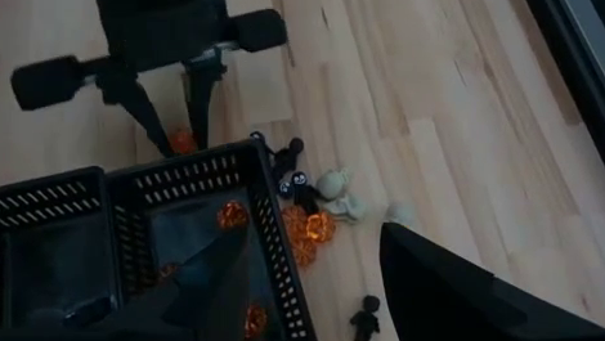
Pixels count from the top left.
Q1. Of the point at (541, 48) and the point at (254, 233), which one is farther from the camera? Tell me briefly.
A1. The point at (541, 48), by depth.

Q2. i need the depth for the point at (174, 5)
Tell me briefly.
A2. Around 23.1 cm.

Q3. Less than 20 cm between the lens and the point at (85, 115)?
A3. Nope.

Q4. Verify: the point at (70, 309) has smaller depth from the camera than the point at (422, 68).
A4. Yep.

